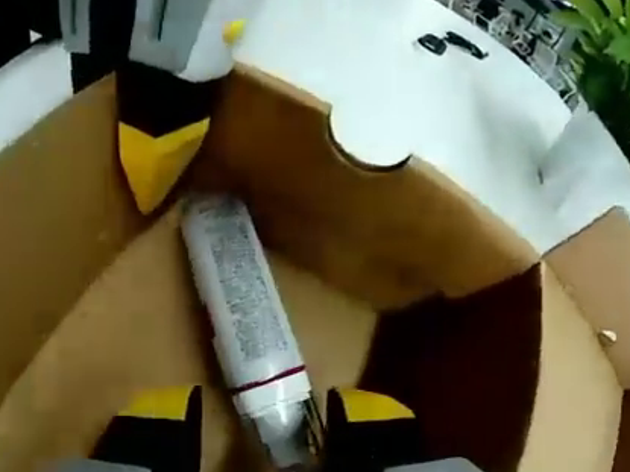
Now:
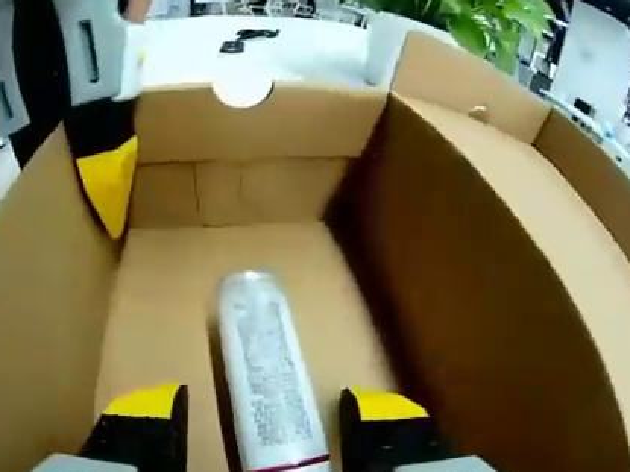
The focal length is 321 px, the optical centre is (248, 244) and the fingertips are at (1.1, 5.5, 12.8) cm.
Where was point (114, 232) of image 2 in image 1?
[144, 209]
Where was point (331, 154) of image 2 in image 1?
[425, 275]
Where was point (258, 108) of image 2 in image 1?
[371, 175]
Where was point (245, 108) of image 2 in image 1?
[356, 164]
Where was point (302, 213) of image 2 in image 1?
[361, 295]
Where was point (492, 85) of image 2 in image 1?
out of view
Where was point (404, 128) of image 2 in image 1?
[515, 309]
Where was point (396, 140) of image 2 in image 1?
[497, 313]
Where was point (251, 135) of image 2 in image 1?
[346, 195]
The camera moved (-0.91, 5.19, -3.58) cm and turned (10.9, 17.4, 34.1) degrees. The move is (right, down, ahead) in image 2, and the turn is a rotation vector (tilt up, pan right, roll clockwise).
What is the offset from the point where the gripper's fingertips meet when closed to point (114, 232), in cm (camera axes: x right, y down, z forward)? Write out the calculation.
Match in image 1: (144, 209)
Lens distortion: small
Corrected for the turn = (144, 209) rotated by (-10.9, -17.4, -34.1) degrees = (40, 375)
Shift in y = 375 − 232 = 143 px
Pixels from centre = 375 − 244 = 131 px
Depth = (focal length × move down − pixels from centre × move ahead) ÷ shift = (321 × 5.19 − 131 × (-3.58)) ÷ 143 = (1665.99 − (-468.98)) ÷ 143 = 2134.97 ÷ 143 = 14.9 cm
Right of the camera ≈ -6.7 cm
Down from the camera ≈ -0.6 cm
Offset = (right, down, depth) − fingertips = (-6.7, -0.6, 14.9) − (1.1, 5.5, 12.8) = (-7.8, -6.1, 2.1) cm
Between the fingers? no
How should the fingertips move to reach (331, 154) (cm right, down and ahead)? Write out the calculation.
Match in image 1: (425, 275)
Lens distortion: noticeable, but triangulation still works here
Corrected for the turn = (425, 275) rotated by (-10.9, -17.4, -34.1) degrees = (324, 259)
Shift in y = 259 − 154 = 105 px
Pixels from centre = 259 − 244 = 15 px
Depth = (focal length × move down − pixels from centre × move ahead) ÷ shift = (321 × 5.19 − 15 × (-3.58)) ÷ 105 = (1665.99 − (-53.7)) ÷ 105 = 1719.69 ÷ 105 = 16.4 cm
Right of the camera ≈ 4.5 cm
Down from the camera ≈ -4.9 cm
Offset = (right, down, depth) − fingertips = (4.5, -4.9, 16.4) − (1.1, 5.5, 12.8) = (3.4, -10.4, 3.6) cm
Between the fingers? no
